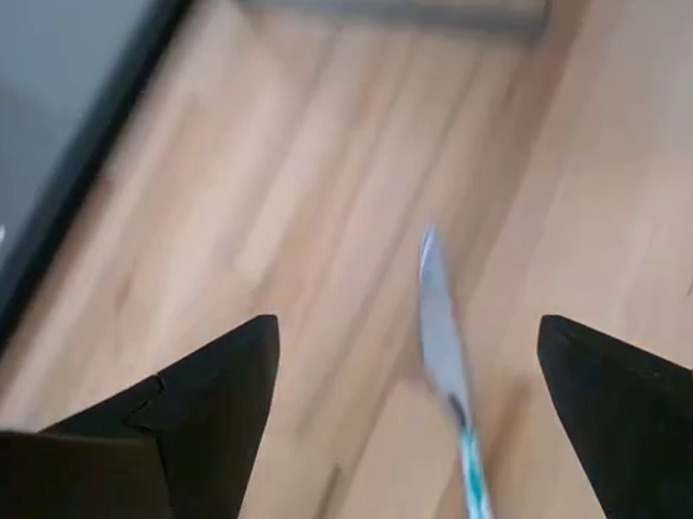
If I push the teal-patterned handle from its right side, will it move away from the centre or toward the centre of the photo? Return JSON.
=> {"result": "toward the centre"}
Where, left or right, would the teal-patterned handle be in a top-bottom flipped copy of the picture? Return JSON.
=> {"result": "right"}
